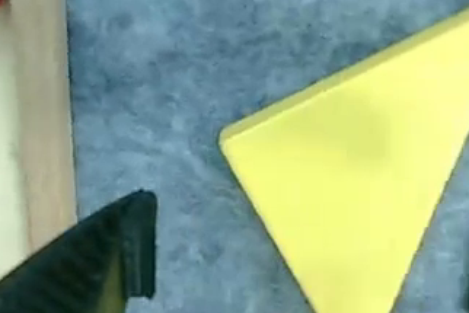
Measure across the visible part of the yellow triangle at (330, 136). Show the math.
Actual size ≈ 4.2 cm
Endpoints: (266, 108), (443, 186)
Size in pixels = √((443 − 266)² + (186 − 108)²) = 193 px
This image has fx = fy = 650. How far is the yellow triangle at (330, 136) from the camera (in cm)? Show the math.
Depth = focal length × actual size ÷ size in pixels = 650 × 4.2 ÷ 193 = 14.1 cm
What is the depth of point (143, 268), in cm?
11.2
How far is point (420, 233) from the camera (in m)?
0.15
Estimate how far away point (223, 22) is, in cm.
14.2
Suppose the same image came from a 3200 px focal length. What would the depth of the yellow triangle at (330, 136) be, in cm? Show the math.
Depth = focal length × actual size ÷ size in pixels = 3200 × 4.2 ÷ 193 = 69.6 cm
